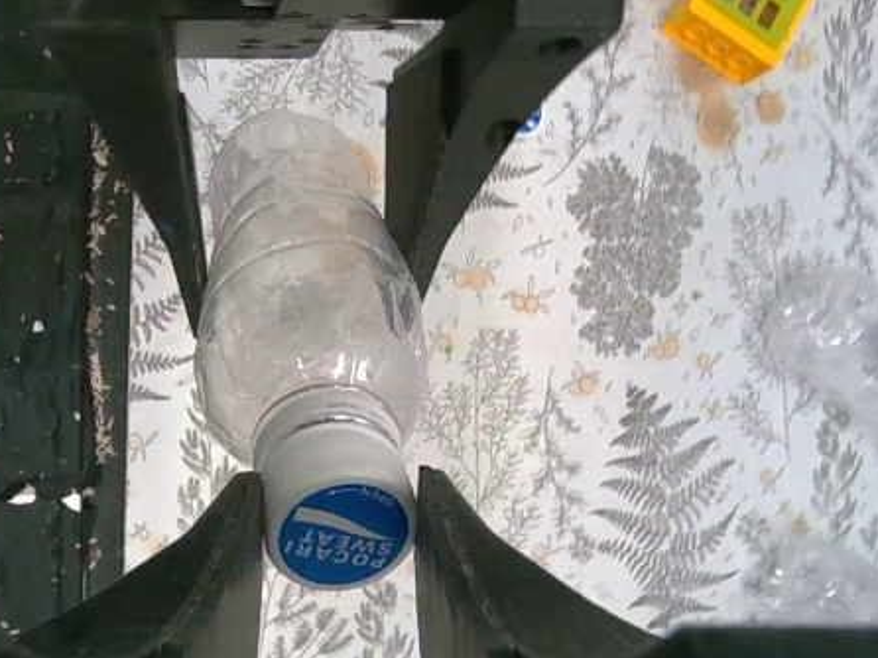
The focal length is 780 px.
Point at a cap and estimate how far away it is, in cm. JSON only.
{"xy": [339, 503], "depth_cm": 13.9}
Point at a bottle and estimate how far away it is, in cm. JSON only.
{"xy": [308, 331], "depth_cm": 17.2}
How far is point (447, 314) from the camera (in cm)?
45.2
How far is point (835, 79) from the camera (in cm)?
48.8
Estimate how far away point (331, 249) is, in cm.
18.5
